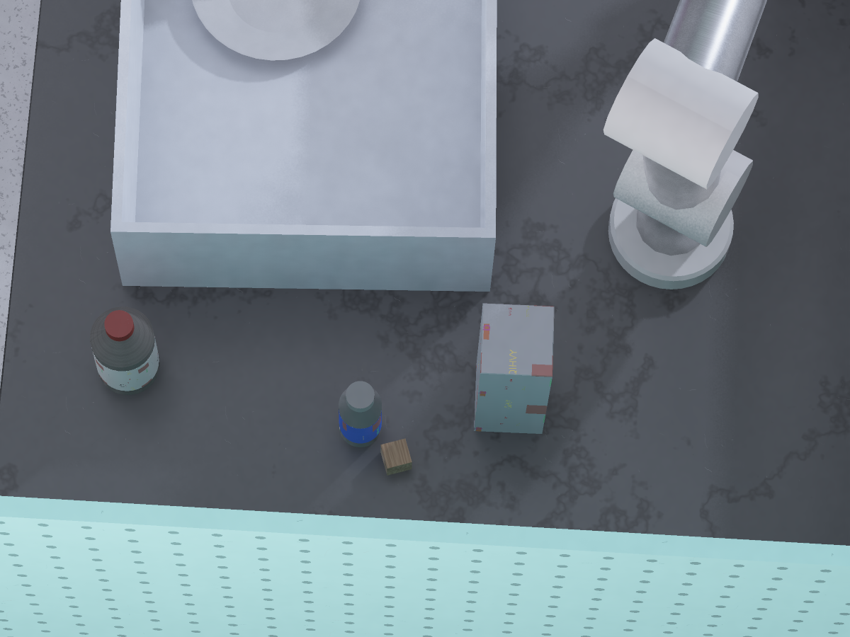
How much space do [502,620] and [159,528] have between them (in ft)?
1.458

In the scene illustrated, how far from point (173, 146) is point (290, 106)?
13.8 centimetres

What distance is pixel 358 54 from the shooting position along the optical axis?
3.542 m

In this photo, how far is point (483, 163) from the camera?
340.1cm

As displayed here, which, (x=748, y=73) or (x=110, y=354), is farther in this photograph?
(x=748, y=73)

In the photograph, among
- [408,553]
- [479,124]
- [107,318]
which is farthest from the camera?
[479,124]

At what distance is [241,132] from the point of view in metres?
3.509

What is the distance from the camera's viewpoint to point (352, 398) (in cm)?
329.4

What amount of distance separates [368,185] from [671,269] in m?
0.346

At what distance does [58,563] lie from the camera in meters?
3.140

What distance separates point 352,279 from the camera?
11.241 feet

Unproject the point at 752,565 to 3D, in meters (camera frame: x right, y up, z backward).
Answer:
(0.309, -0.233, -2.996)

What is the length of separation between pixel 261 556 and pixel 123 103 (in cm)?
55.2

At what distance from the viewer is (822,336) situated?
3.448 m

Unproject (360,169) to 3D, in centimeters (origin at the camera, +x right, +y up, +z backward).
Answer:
(-7.1, 16.4, -349.8)

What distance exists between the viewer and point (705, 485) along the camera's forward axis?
11.127 feet
